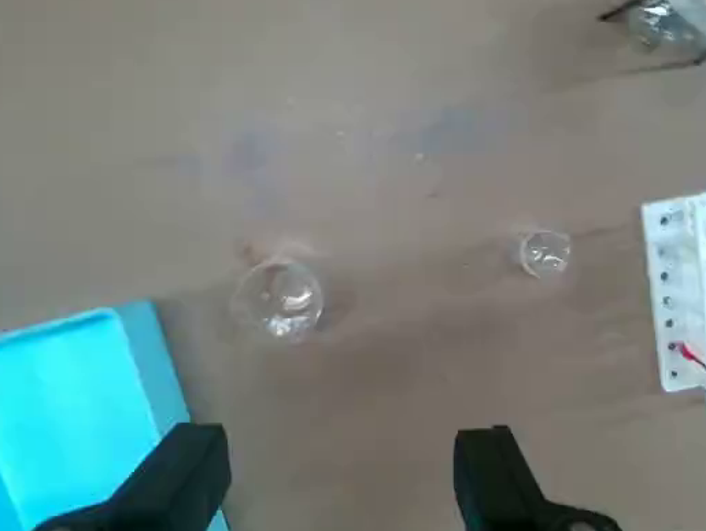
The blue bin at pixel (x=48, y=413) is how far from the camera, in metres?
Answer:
Around 0.599 m.
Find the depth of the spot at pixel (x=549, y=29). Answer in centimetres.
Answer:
Around 53.8 cm.
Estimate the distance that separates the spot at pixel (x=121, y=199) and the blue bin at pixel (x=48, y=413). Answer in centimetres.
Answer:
Around 25.4 cm.
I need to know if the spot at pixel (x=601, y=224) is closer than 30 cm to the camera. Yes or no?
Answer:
No.
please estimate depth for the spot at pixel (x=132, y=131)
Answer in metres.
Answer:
Around 0.554 m.
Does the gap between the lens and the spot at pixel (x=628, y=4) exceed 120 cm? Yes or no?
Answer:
No.
